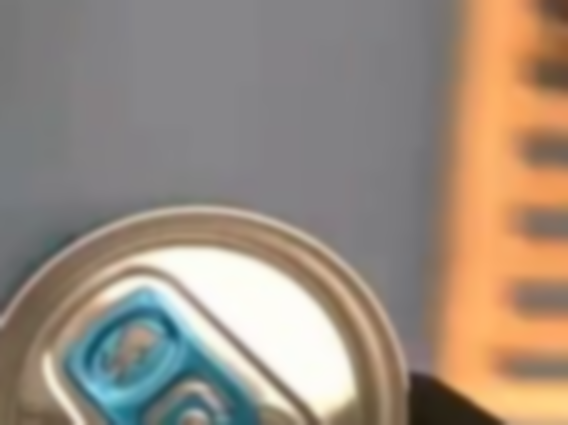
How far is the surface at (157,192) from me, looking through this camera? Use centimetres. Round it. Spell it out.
thirty centimetres

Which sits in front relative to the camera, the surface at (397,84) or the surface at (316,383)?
the surface at (316,383)

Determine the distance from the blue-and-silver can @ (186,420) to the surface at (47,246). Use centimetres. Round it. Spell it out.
twenty-one centimetres

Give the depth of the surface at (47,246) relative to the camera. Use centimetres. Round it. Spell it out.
twenty-nine centimetres

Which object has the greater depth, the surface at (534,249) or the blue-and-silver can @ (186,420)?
the surface at (534,249)

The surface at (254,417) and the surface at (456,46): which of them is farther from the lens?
the surface at (456,46)

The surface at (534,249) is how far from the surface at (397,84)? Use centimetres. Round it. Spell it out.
eight centimetres

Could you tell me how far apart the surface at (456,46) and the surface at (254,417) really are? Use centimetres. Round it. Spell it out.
twenty-six centimetres

